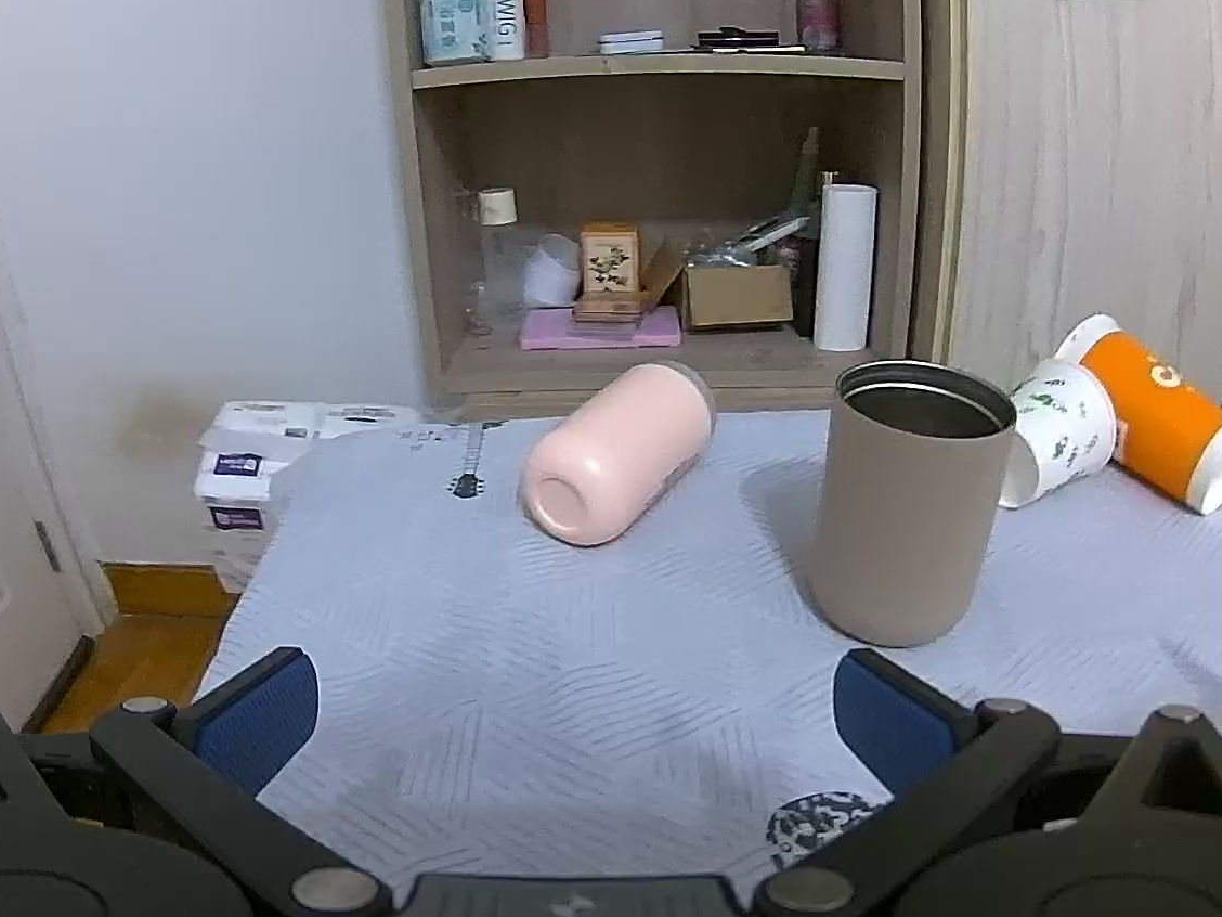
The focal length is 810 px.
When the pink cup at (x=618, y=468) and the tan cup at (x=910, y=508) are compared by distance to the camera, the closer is the tan cup.
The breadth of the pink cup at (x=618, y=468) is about 5.9 centimetres.
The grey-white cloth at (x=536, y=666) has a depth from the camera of 32.1 centimetres.
